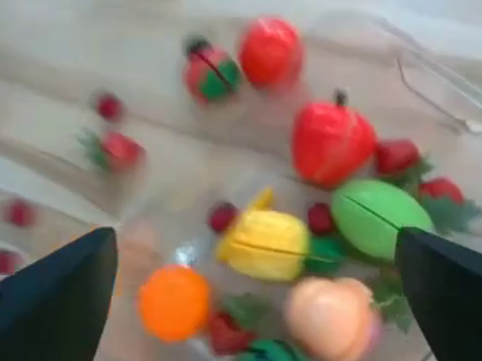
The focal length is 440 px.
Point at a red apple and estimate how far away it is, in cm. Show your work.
Position in the image: (332, 133)
Endpoints: (296, 168), (359, 114)
Size in pixels = √((359 − 296)² + (168 − 114)²) = 83 px
True size ≈ 5.7 cm
Depth = focal length × true size / size in pixels = 440 × 5.7 / 83 = 30.2 cm
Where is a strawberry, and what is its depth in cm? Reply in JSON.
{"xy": [439, 187], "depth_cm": 29.4}
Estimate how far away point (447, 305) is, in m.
0.09
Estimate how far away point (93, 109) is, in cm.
40.0
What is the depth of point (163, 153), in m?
0.37
